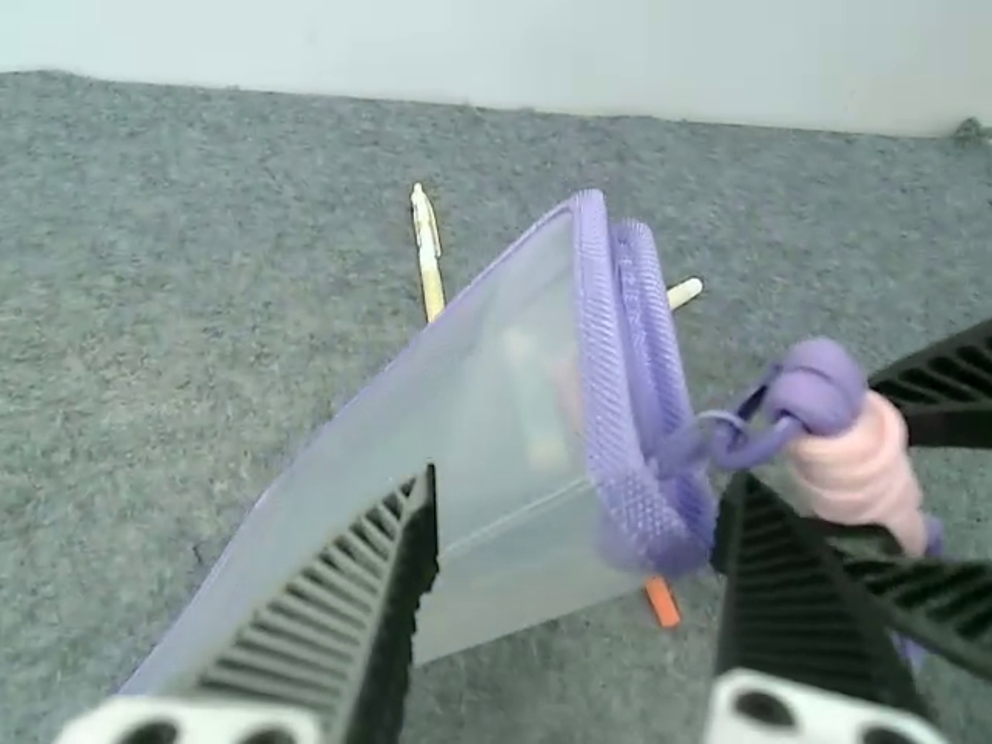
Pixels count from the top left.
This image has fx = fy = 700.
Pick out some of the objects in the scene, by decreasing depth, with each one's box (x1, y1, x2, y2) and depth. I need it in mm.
yellow pen: [411, 183, 445, 322], 437 mm
orange marker: [645, 577, 680, 628], 328 mm

